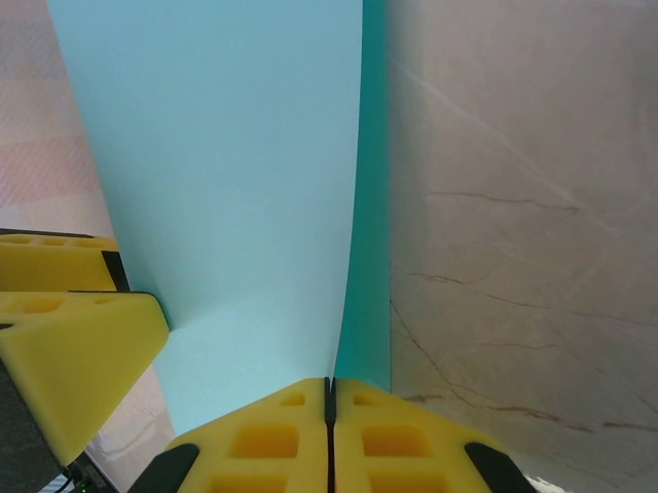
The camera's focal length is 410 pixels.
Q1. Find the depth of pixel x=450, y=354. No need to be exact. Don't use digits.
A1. Eighty-two millimetres.

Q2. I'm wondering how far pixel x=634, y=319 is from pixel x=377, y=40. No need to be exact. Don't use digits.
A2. Sixty-one millimetres.

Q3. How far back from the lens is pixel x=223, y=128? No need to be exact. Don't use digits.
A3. Ninety-five millimetres.

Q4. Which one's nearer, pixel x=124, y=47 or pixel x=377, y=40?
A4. Pixel x=377, y=40.

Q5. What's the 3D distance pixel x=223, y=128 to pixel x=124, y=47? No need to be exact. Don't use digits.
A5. Thirty-six millimetres.

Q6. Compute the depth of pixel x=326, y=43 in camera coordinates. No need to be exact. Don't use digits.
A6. Seventy-seven millimetres.

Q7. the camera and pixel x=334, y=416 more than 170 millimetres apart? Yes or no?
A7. No.

